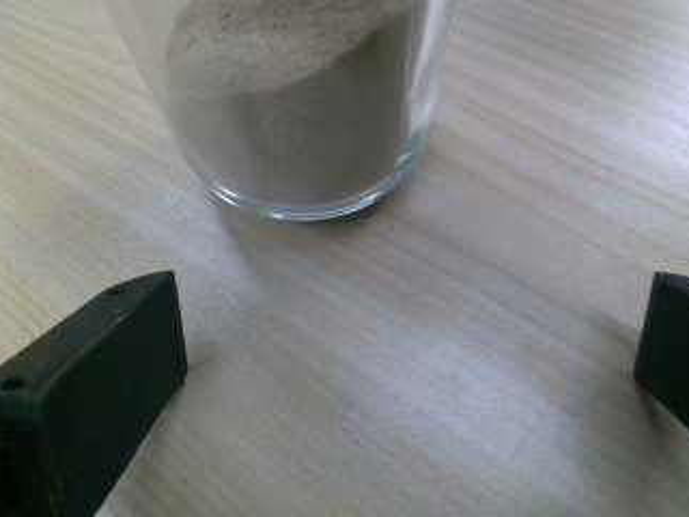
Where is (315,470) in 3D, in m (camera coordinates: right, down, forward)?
(-0.005, 0.039, 0.087)

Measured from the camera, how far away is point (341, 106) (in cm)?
8.0

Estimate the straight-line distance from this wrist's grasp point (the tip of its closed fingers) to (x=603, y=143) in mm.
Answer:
66

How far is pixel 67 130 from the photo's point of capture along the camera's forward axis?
12.7 centimetres

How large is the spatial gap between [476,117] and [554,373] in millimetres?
70

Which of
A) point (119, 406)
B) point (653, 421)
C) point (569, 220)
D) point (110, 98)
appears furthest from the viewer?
point (110, 98)

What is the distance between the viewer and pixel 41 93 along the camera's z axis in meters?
0.134

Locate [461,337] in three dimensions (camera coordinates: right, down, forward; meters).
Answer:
(0.025, 0.017, 0.097)

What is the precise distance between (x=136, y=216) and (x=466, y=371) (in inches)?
3.29

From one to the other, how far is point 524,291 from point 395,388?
3.6 centimetres

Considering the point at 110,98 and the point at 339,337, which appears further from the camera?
the point at 110,98

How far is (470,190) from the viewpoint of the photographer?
11.4cm

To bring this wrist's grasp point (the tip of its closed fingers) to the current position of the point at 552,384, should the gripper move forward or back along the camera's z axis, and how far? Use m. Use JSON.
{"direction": "back", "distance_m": 0.020}

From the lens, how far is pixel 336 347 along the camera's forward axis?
0.097 metres

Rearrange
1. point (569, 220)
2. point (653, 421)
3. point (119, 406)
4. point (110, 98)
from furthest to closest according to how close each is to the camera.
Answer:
point (110, 98)
point (569, 220)
point (653, 421)
point (119, 406)

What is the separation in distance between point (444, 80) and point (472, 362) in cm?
8.1

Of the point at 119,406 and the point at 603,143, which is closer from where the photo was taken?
the point at 119,406

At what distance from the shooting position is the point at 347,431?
9.0cm

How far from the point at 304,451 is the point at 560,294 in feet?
0.208

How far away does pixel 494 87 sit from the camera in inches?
5.13

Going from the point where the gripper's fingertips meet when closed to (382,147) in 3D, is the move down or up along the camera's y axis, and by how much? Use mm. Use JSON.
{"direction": "up", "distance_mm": 29}

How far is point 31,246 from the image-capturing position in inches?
4.36

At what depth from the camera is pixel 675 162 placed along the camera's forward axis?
0.382ft

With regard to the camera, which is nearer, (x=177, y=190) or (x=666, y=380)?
(x=666, y=380)

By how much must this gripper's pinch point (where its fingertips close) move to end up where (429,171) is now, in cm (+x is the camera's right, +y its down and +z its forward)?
(0.7, -2.8, 0.6)

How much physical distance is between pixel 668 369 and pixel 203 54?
0.088m

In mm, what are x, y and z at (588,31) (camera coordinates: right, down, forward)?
(76, -71, 141)
